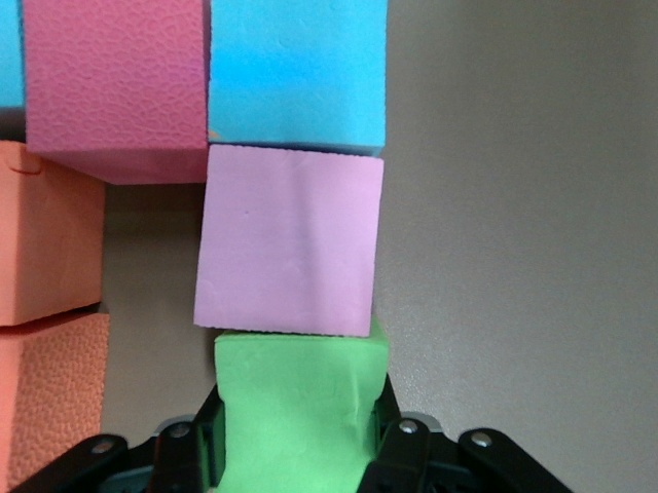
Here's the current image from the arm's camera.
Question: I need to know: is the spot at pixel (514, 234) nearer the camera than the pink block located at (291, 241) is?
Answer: no

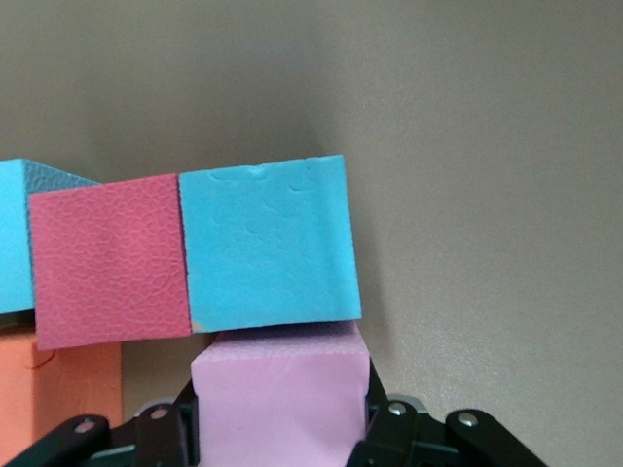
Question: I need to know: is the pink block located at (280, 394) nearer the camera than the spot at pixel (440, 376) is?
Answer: yes

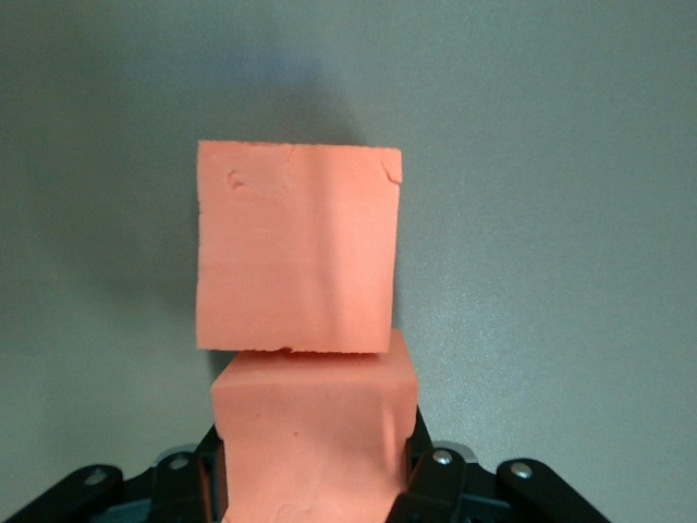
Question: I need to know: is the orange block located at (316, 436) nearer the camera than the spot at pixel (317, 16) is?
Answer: yes

